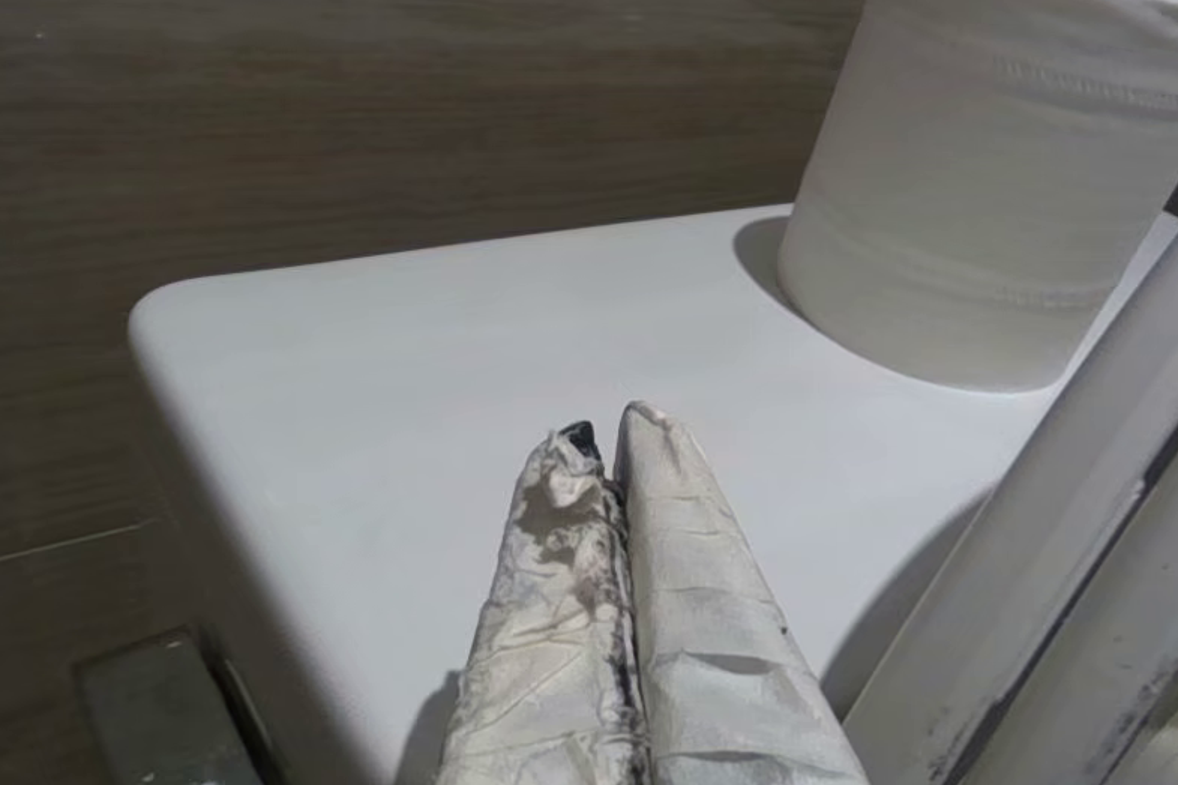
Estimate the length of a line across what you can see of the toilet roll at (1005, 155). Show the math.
Physical size ≈ 9.1 cm
Edges: (834, 95), (1159, 210)
Size in the image = sqrt((1159 - 834)^2 + (210 - 95)^2) = 345 px
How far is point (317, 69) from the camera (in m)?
0.339
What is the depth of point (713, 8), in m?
0.419
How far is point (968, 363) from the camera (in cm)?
27.9
